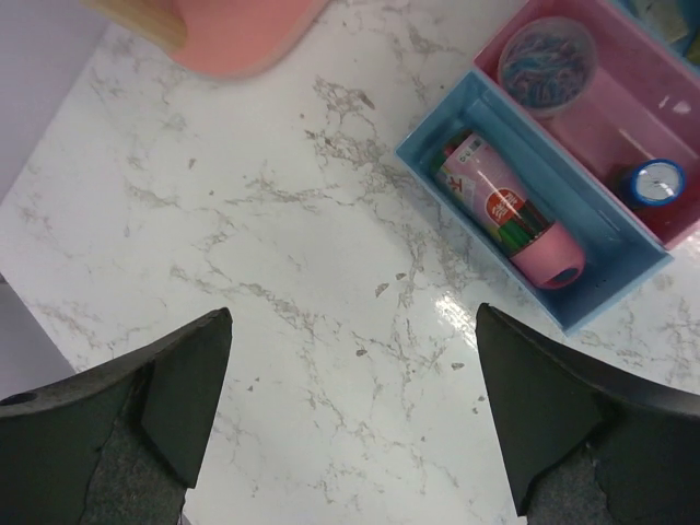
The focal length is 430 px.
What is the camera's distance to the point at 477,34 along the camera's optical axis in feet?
1.103

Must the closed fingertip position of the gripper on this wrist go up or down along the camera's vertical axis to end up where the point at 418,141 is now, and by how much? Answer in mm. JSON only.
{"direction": "up", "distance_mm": 106}

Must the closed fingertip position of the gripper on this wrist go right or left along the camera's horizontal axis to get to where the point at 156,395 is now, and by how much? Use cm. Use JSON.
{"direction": "left", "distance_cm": 4.2}

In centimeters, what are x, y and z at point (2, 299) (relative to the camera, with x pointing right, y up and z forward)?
(-46.4, -4.6, 55.6)

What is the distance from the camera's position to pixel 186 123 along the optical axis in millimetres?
424

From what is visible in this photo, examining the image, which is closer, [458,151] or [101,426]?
[101,426]

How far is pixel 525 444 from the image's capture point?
0.350ft

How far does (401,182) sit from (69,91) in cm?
38.7

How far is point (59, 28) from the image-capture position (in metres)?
0.413

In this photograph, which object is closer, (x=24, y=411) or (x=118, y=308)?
(x=24, y=411)

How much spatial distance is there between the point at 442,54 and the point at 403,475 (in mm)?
366

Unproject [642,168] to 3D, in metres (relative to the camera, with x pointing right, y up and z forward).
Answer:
(0.171, 0.057, 0.254)

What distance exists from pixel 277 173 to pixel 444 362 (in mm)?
228

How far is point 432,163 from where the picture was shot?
316 mm

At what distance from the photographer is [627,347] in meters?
0.324

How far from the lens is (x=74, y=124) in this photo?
0.468 meters

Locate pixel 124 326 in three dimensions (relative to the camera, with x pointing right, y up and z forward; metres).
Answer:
(-0.257, -0.069, 0.472)

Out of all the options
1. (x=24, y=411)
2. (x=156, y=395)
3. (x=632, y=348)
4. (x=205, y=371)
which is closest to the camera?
(x=24, y=411)

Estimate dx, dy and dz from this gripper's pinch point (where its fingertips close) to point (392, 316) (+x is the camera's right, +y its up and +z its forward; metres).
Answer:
(0.033, -0.028, 0.229)

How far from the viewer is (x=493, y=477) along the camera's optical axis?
1.195 ft

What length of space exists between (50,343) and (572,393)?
640 millimetres

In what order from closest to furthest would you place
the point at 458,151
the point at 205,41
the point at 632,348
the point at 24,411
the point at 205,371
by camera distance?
the point at 24,411
the point at 205,371
the point at 458,151
the point at 632,348
the point at 205,41

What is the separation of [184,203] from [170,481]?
375 mm

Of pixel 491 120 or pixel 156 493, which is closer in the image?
pixel 156 493

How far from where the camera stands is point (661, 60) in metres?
0.246

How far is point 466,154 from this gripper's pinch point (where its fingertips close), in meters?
0.195

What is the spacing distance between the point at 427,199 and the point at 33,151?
459 millimetres
